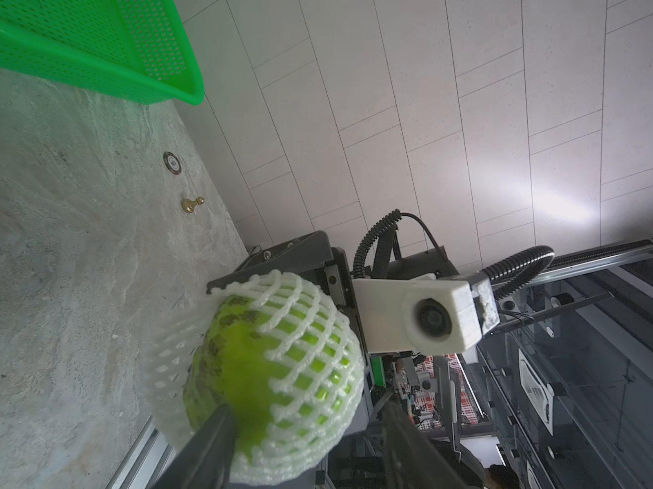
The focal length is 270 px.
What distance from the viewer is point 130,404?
0.299 metres

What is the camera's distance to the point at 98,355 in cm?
28.1

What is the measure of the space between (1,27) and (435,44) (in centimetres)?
59.7

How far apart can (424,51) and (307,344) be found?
61.6cm

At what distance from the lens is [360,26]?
53.7 cm

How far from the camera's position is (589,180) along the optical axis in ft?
2.020

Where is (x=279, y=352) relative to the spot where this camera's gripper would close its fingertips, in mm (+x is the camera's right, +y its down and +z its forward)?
(-11, -19, 1)

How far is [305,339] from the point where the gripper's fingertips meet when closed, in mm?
23

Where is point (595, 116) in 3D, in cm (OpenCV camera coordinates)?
(51.4, -23.0, 56.9)

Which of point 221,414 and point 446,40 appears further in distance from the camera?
point 446,40

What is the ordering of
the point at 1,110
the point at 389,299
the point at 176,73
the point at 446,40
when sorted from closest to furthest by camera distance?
the point at 389,299 → the point at 1,110 → the point at 176,73 → the point at 446,40

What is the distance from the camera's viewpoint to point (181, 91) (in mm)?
425

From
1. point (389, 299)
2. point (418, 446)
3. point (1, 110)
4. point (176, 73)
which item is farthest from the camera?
point (176, 73)

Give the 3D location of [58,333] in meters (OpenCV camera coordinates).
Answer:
(-0.268, 0.083, 0.253)

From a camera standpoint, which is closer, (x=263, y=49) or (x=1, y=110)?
(x=1, y=110)

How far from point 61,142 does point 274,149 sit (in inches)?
15.35

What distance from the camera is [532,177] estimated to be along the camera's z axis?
624 mm

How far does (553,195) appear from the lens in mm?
634

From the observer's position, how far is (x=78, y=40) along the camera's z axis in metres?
0.370

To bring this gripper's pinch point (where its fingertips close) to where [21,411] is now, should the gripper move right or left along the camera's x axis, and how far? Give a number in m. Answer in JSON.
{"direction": "left", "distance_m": 0.255}

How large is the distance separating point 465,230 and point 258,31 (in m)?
0.609

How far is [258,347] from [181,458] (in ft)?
0.118

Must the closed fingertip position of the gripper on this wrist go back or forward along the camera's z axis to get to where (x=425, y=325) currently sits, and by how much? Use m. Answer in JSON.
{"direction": "forward", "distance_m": 0.063}

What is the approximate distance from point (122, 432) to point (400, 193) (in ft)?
2.071

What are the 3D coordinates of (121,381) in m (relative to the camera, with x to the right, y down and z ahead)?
(-0.237, 0.149, 0.296)

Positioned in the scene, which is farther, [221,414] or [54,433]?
[54,433]

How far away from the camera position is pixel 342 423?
0.104 m
